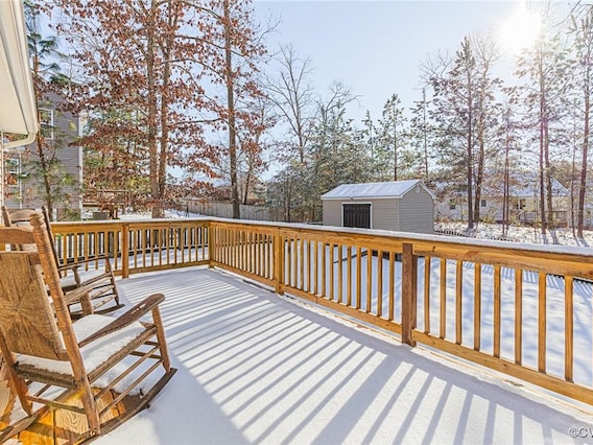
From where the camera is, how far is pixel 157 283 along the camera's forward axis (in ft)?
16.0

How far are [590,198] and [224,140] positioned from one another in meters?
15.7

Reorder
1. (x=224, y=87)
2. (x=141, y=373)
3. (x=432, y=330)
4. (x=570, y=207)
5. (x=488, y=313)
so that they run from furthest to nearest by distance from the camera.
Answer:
(x=570, y=207) > (x=224, y=87) > (x=488, y=313) > (x=432, y=330) > (x=141, y=373)

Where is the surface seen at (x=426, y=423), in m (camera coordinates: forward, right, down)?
(1.80, 0.71, 1.10)

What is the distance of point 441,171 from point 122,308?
53.6 ft

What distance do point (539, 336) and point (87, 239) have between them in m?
5.54

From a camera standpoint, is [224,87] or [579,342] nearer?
[579,342]

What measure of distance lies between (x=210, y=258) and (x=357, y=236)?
11.5 feet

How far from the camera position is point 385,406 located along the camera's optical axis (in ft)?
6.37

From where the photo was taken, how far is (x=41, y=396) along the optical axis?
204 centimetres

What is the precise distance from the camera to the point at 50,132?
10417mm

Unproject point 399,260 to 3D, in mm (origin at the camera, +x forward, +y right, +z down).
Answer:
(10984, 3435, 1272)

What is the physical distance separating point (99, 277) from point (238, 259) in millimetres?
2260

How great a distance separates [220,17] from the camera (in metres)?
9.39

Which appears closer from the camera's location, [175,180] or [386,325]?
[386,325]

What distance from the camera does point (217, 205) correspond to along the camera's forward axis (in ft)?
71.4

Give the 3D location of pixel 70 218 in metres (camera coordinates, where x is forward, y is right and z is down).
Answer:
(10.85, -7.39, -0.12)

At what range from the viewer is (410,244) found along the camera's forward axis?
9.05ft

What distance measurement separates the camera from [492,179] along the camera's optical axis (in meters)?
16.0

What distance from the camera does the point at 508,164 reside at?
15.2 m

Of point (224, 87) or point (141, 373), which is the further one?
point (224, 87)

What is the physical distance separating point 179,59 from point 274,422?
9.60 meters

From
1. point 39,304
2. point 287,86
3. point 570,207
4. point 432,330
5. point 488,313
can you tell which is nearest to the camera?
point 39,304
